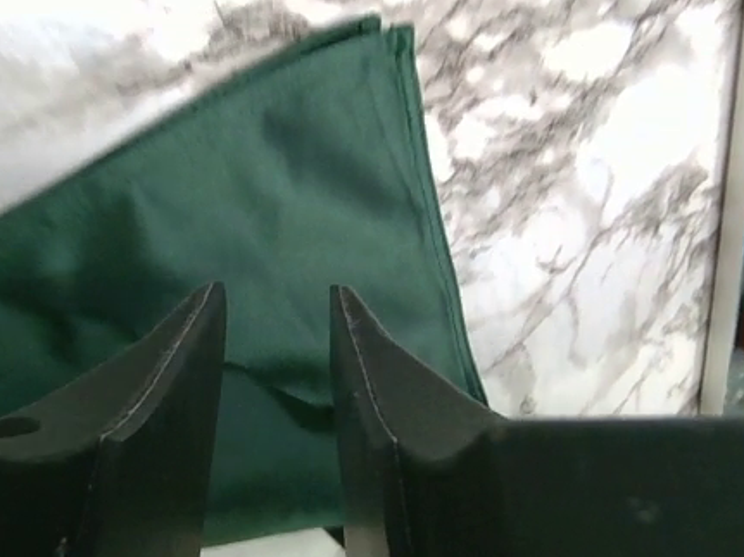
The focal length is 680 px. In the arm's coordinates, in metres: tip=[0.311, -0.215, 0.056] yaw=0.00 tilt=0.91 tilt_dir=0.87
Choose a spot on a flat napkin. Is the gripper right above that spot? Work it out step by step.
Flat napkin: pixel (266, 190)
Spot straight below the gripper: (170, 254)
Gap right in the image ≈ 0.032 m
Gap up in the image ≈ 0.014 m
Image right, in the arm's axes = (cos(yaw), sin(yaw)) = (cos(0.00), sin(0.00)) = (1.000, 0.000)
Image up, in the arm's axes = (-sin(yaw), cos(yaw)) = (0.000, 1.000)
Move = gap right × image right + gap up × image up = 0.032 × (1.000, 0.000) + 0.014 × (0.000, 1.000) = (0.032, 0.014) m
Target = tip + move = (0.311, -0.215) + (0.032, 0.014) = (0.343, -0.201) m
Distance to move = √(0.032² + 0.014²) = 0.035 m
Lined up (within 0.02 m)? 0.035 ≥ 0.02, so no
